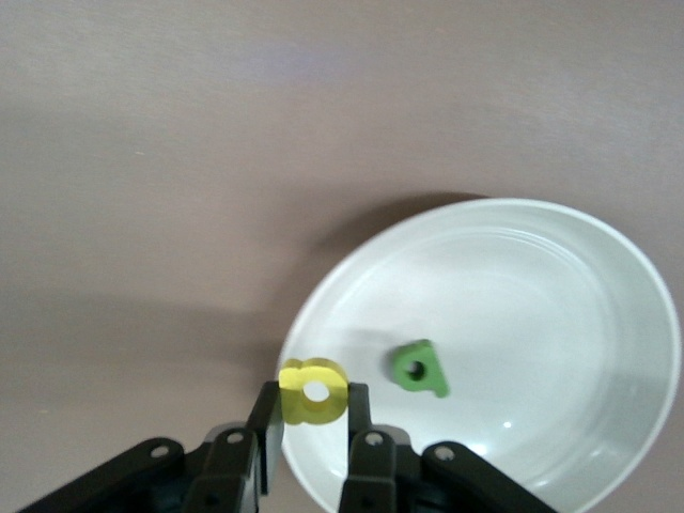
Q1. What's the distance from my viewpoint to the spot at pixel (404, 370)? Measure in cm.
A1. About 21.2 cm

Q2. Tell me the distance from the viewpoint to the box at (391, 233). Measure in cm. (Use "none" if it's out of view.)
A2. none

